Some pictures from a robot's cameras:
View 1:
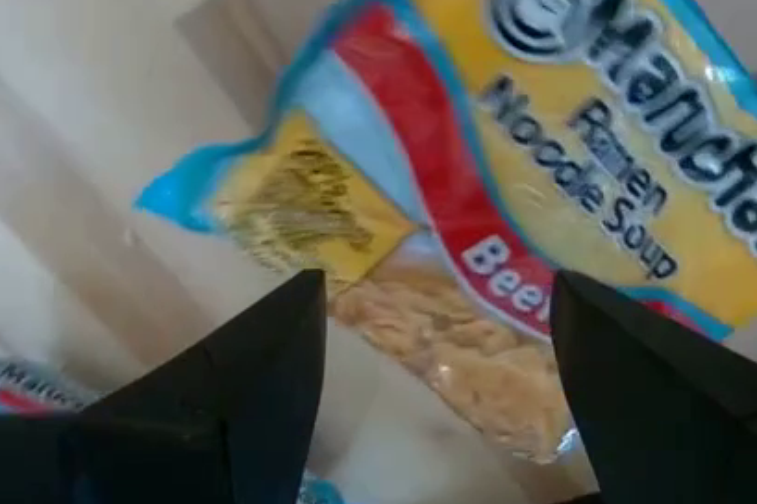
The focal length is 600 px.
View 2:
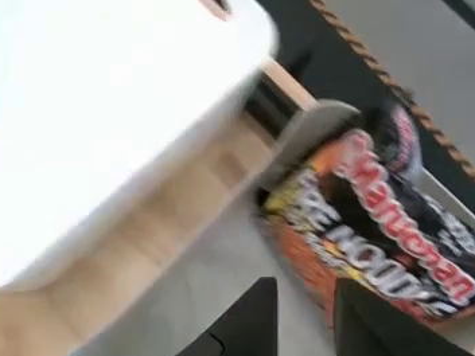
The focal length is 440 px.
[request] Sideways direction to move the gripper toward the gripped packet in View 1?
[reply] right
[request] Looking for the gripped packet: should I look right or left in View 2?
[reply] right
